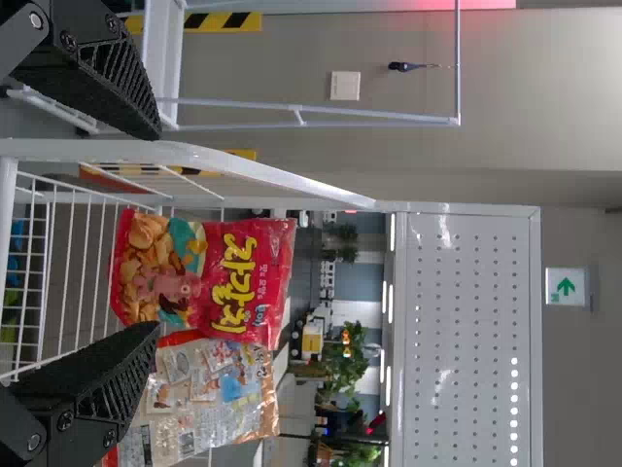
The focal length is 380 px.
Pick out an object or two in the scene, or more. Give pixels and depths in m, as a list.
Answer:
- red bag (204, 277): 0.444 m

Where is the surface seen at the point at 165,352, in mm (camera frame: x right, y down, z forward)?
(-178, 151, 468)

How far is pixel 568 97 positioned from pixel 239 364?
5.355 feet

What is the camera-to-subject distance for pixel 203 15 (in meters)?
1.680

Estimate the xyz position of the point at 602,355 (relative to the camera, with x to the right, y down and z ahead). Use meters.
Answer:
(1.665, 0.718, 2.156)

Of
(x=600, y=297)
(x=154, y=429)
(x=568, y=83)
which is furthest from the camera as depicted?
(x=600, y=297)

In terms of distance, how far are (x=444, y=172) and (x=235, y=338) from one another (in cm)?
131.5

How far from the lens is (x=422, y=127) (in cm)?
153.1

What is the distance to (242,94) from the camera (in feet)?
5.372

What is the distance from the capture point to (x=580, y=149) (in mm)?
1456

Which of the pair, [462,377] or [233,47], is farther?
[233,47]

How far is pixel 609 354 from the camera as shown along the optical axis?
2.111 metres

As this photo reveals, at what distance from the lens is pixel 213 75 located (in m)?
1.666

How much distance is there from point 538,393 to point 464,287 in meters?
0.164

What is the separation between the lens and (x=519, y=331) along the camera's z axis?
0.497 metres

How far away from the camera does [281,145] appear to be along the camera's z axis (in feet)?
5.228

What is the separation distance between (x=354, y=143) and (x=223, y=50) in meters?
0.723

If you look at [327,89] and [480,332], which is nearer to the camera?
[480,332]
